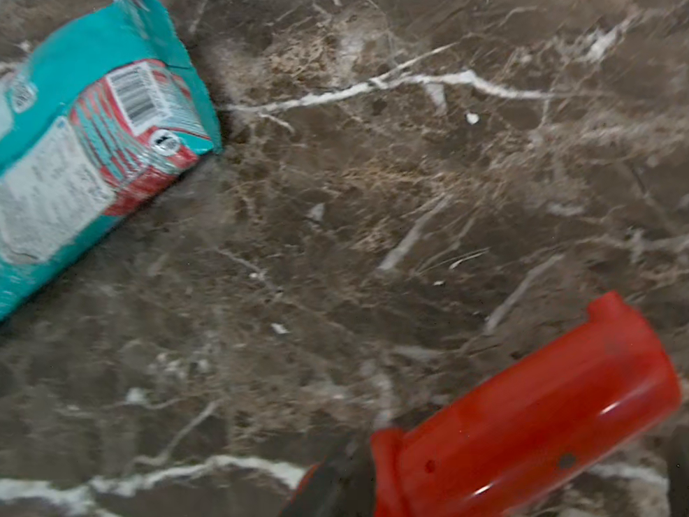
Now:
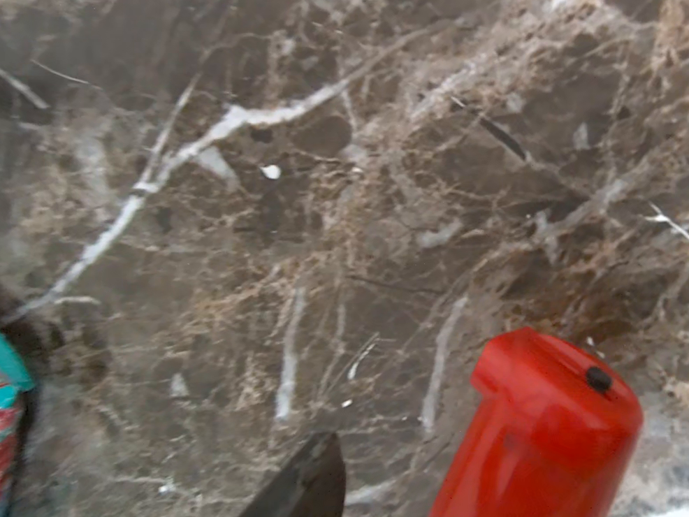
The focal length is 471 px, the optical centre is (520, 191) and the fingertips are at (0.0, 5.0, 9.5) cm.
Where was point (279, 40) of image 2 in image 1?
[521, 52]
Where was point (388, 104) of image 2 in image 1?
[571, 121]
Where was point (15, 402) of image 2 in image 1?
[201, 154]
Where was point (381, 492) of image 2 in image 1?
[428, 355]
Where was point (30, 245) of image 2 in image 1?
[267, 73]
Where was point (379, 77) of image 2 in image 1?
[574, 104]
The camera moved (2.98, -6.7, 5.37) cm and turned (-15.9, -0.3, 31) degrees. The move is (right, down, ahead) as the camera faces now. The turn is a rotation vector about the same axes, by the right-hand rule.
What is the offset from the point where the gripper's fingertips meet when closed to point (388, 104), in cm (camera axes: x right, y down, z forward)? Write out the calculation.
In image 1: (571, 121)
Lens distortion: small
Without the rotation = (571, 121) rotated by (15.9, 0.3, -31) degrees = (494, -35)
Disparity in y = -35 - 104 = -139 px
Pixels from centre = -35 - 191 = -226 px
Depth = (focal length × move down - pixels from centre × move ahead) / disparity = (471 × (-6.7) - (-226) × 5.37) / (-139) = (-3155.7 - (-1213.62)) / (-139) = -1942.08 / (-139) = 14.0 cm
Right of the camera ≈ -3.9 cm
Down from the camera ≈ -2.4 cm
Offset = (right, down, depth) - fingertips = (-3.9, -2.4, 14.0) - (0.0, 5.0, 9.5) = (-3.9, -7.4, 4.5) cm
Is that point where the fingertips would close? no
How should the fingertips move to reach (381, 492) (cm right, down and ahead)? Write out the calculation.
In image 1: (428, 355)
Lens distortion: small
Without the rotation = (428, 355) rotated by (15.9, 0.3, -31) degrees = (494, 245)
Disparity in y = 245 - 492 = -247 px
Pixels from centre = 245 - 191 = 54 px
Depth = (focal length × move down - pixels from centre × move ahead) / disparity = (471 × (-6.7) - 54 × 5.37) / (-247) = (-3155.7 - 289.98) / (-247) = -3445.68 / (-247) = 14.0 cm
Right of the camera ≈ -4.1 cm
Down from the camera ≈ 8.4 cm
Offset = (right, down, depth) - fingertips = (-4.1, 8.4, 14.0) - (0.0, 5.0, 9.5) = (-4.1, 3.4, 4.5) cm
Is that point where the fingertips would close? no
